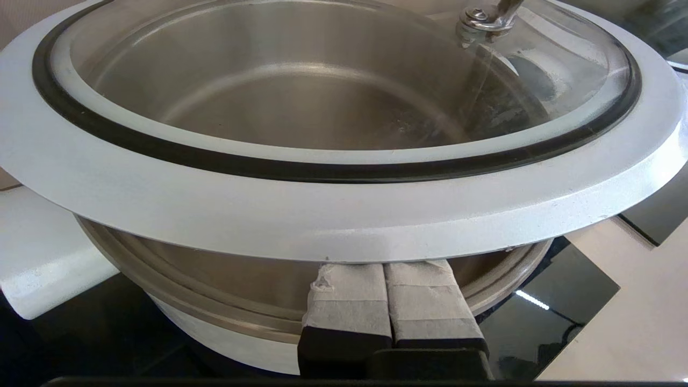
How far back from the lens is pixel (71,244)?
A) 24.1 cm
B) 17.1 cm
B)
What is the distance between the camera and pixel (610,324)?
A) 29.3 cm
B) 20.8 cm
A)
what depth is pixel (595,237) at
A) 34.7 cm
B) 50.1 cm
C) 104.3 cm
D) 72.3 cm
A)
